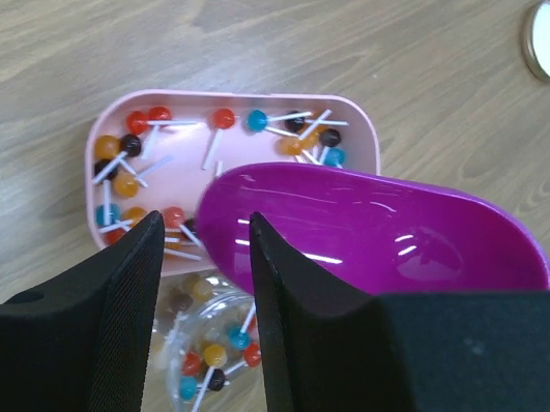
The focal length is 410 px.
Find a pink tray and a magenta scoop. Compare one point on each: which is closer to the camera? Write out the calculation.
Pink tray: pixel (178, 184), depth ≈ 26.6 cm
Magenta scoop: pixel (387, 235), depth ≈ 16.4 cm
Comparison: 16.4 < 26.6
Closer to the camera: magenta scoop
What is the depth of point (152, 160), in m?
0.259
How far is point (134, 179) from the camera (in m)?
0.247
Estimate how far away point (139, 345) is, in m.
0.102
